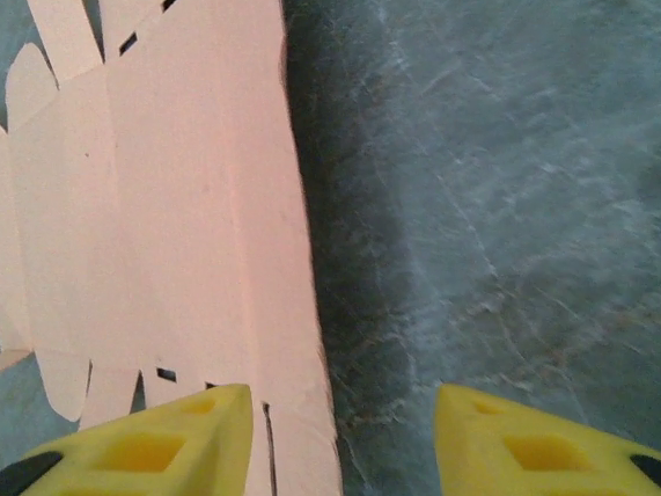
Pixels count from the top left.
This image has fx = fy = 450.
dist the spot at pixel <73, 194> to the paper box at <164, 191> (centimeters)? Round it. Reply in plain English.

Straight-line distance, the spot at pixel <73, 194> to the paper box at <164, 191>: 9 cm.

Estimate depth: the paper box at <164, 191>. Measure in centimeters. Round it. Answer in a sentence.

The distance from the camera to the paper box at <164, 191> is 19 cm.

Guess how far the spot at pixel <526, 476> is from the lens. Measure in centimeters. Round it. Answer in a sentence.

The depth of the spot at pixel <526, 476> is 6 cm.

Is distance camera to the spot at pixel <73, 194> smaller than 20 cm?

nope

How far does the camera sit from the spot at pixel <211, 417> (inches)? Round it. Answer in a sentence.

The z-distance from the camera to the spot at pixel <211, 417> is 3 in.

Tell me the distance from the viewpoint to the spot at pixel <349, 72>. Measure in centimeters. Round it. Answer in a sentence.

In camera coordinates, the spot at pixel <349, 72> has a depth of 13 cm.

